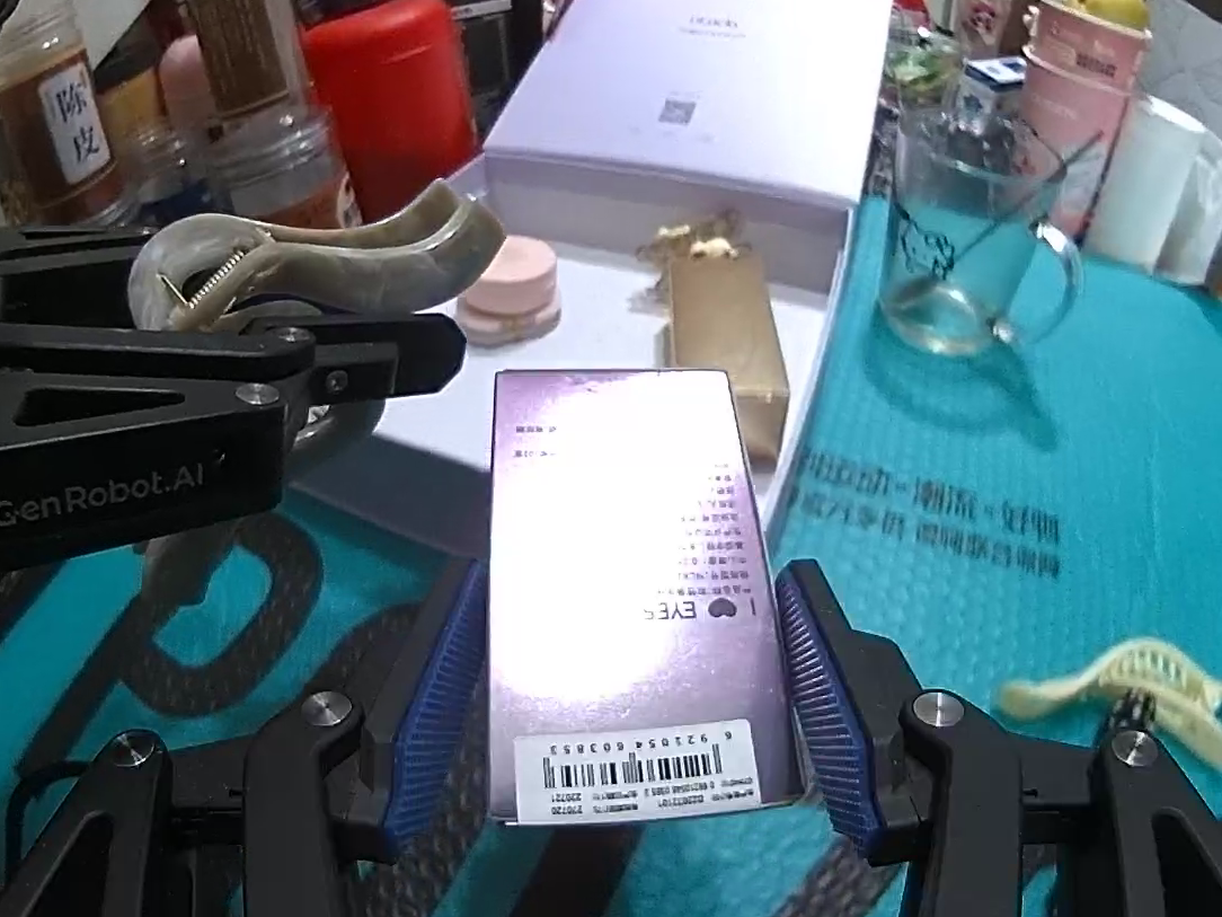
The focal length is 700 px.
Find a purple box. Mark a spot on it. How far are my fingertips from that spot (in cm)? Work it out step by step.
Where the fingertips would meet: pixel (638, 580), depth ~ 12.9 cm
Purple box: pixel (637, 670), depth ~ 10.3 cm
Forward = object depth - fingertip depth = 10.3 - 12.9 = -2.6 cm
Right of the fingertips ~ 0.0 cm
Down from the fingertips ~ 0.8 cm
Total distance = sqrt(forward**2 + right**2 + down**2) = sqrt((-2.6)**2 + 0.0**2 + 0.8**2) = 2.7 cm
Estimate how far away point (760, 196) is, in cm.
34.9
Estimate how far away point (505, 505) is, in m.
0.120
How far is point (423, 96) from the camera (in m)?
0.365
